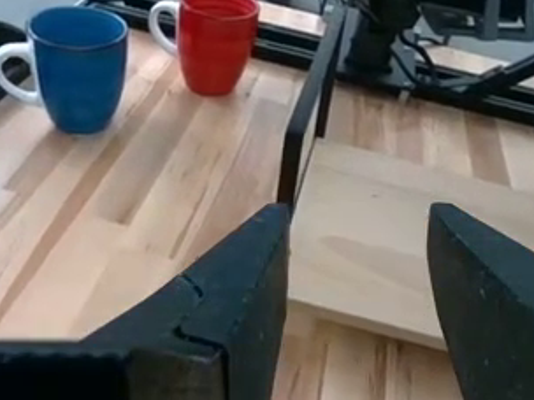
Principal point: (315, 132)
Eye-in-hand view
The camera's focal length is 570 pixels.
What is the camera-relative position of the white handle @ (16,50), in millimeters, with the axes x forward, y right, z up?
Answer: [508, -267, 73]
x, y, z in millimeters of the blue mug relative to the camera (x forward, y right, z up)?
Answer: [491, -208, 67]
